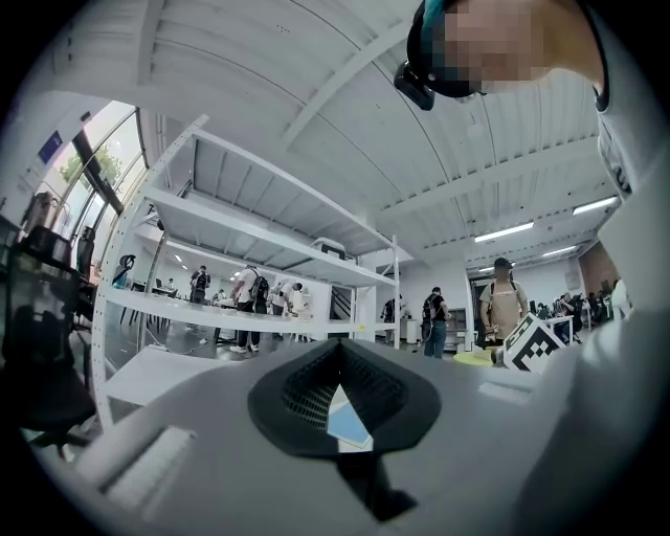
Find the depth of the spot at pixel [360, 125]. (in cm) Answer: about 128 cm
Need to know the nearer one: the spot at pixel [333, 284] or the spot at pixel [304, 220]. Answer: the spot at pixel [304, 220]
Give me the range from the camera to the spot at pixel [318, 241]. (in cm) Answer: about 120 cm
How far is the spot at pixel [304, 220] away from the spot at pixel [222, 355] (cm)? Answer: about 215 cm
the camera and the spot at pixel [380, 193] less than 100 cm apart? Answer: no
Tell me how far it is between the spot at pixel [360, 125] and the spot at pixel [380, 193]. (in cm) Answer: about 108 cm
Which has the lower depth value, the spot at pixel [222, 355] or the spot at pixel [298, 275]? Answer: the spot at pixel [298, 275]
